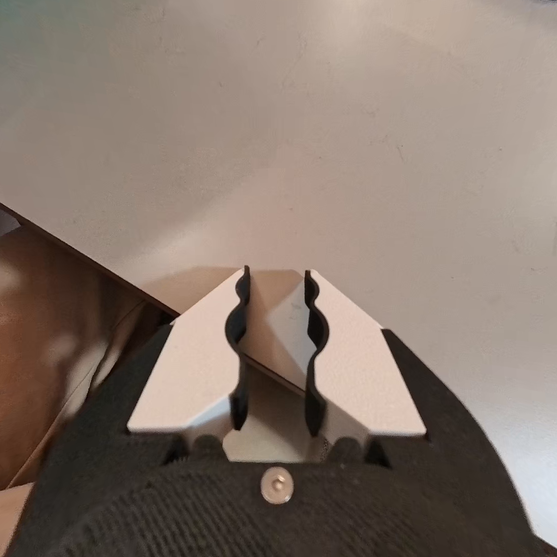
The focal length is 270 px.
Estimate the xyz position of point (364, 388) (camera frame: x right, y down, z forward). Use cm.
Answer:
(2.2, 2.9, 7.0)

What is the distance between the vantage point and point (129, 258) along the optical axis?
0.513ft

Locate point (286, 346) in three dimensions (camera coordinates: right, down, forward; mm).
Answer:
(4, 36, 144)

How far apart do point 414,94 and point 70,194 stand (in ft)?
0.861

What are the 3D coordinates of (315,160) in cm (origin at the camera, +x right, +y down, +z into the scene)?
(2.6, -8.1, 19.6)

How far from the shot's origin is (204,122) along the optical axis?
0.202 meters

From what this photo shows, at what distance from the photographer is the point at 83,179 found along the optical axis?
0.572ft

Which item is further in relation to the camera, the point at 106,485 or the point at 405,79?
the point at 405,79

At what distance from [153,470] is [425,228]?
0.189 m

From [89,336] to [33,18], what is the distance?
281 millimetres

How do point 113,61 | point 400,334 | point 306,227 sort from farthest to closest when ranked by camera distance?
point 113,61, point 306,227, point 400,334

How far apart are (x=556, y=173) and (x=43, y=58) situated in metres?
0.387

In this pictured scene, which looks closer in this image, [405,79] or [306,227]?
[306,227]

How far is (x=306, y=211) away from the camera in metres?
0.179

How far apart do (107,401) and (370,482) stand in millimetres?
63

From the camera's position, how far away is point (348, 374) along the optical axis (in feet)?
0.245

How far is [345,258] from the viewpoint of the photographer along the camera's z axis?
16.7 centimetres

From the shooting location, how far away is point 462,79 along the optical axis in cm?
24.4

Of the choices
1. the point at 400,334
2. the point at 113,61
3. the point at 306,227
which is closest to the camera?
the point at 400,334

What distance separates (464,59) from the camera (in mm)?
255

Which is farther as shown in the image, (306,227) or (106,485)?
(306,227)

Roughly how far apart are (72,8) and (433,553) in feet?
1.245

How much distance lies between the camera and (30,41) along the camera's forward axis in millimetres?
219
